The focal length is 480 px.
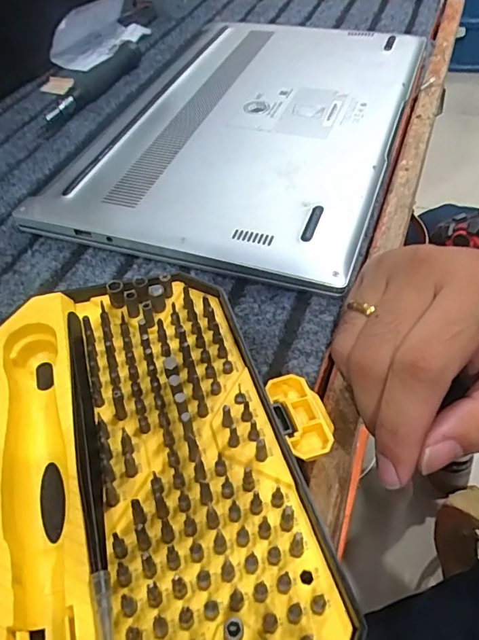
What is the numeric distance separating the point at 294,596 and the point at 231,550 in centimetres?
2.4

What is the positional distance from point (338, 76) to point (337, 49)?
0.058 meters

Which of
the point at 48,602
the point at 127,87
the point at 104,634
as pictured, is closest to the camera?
the point at 104,634

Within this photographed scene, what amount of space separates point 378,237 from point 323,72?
177 mm

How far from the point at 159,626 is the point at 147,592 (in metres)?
0.010

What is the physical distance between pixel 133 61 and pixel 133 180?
216 millimetres

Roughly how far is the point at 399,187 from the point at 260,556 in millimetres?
250

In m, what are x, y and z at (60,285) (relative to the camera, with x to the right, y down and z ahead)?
(-0.104, -0.020, 0.278)

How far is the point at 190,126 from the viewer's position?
370 millimetres

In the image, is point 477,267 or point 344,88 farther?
point 344,88

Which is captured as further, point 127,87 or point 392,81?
point 127,87

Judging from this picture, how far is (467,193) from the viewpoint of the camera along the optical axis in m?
1.665

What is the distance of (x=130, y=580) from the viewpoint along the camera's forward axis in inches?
6.04

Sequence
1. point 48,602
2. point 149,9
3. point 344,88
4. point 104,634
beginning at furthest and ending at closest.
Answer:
point 149,9 → point 344,88 → point 48,602 → point 104,634

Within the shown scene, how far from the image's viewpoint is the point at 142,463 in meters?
0.179

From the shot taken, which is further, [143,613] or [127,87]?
[127,87]

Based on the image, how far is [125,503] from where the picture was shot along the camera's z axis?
0.552ft

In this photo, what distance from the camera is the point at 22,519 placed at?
17.3 cm

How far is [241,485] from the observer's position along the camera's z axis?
174mm

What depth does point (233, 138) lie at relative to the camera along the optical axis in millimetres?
328

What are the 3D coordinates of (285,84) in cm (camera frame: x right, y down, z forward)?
(3.6, -18.4, 37.2)

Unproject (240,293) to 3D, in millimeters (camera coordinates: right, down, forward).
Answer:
(1, -15, 262)

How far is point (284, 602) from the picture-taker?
0.150 metres
